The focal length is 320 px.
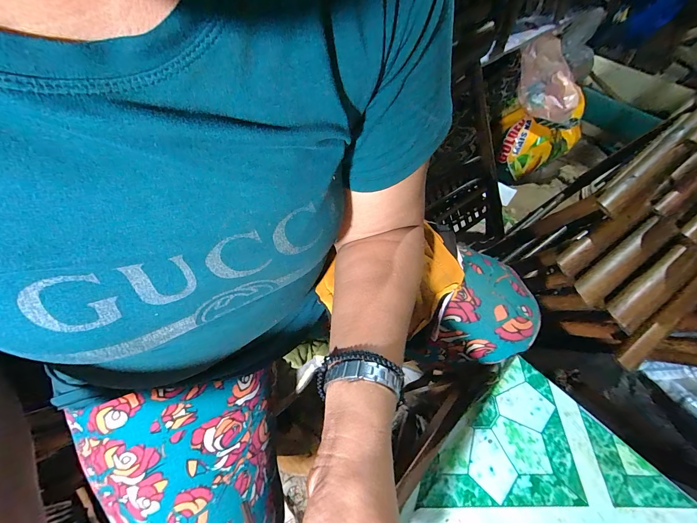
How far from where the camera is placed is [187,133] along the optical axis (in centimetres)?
14.5

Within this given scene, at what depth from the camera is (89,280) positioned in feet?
0.557

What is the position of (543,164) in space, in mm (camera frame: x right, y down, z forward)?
(732, -365, 1187)

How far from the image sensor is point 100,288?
17.5 centimetres

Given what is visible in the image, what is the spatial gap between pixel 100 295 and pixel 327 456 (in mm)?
160

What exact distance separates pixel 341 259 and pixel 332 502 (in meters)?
0.201

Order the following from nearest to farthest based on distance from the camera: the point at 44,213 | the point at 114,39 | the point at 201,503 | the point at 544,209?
the point at 114,39
the point at 44,213
the point at 201,503
the point at 544,209

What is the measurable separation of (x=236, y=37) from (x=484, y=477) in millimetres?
371

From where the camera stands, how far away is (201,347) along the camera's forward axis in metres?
0.279

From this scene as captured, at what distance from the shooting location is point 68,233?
153 millimetres

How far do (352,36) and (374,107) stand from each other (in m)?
0.048

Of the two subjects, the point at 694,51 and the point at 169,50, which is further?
the point at 694,51

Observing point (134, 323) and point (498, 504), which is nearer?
point (134, 323)

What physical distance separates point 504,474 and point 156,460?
0.341 m

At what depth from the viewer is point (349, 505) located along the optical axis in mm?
159

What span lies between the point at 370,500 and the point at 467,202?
77.9 cm

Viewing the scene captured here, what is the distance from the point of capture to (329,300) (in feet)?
1.188

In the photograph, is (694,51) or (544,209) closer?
(544,209)

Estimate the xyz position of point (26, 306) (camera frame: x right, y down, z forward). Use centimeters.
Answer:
(-16.7, 2.3, 16.4)

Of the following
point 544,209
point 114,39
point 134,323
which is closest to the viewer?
point 114,39

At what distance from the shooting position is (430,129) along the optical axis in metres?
0.240

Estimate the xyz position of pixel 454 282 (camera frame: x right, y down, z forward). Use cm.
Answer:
(11.0, 2.2, 32.7)

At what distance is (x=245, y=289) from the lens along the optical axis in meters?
0.226
